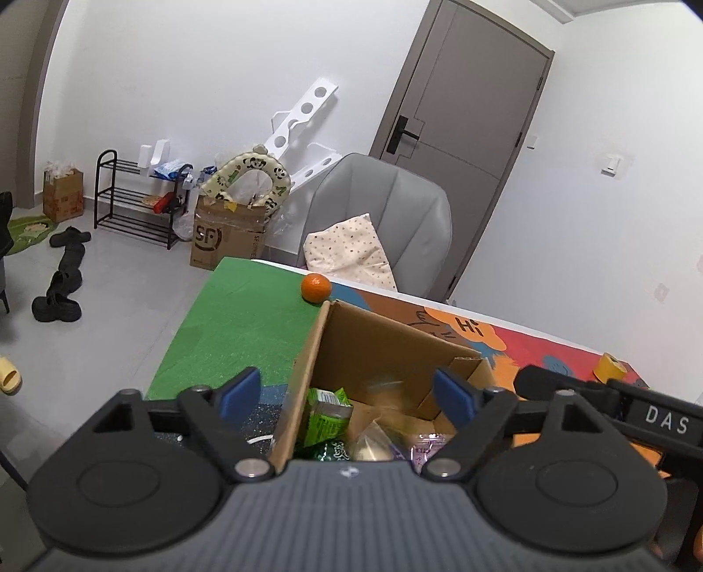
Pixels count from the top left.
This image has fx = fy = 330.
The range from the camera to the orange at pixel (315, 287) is 17.4 inches.
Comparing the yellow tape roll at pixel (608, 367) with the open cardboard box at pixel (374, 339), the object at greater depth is the yellow tape roll.
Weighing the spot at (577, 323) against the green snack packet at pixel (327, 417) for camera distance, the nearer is the green snack packet at pixel (327, 417).
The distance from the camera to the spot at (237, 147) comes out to 65.3 inches.
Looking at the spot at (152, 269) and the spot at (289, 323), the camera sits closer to the spot at (289, 323).
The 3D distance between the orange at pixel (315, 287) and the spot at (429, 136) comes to 64.3 inches.
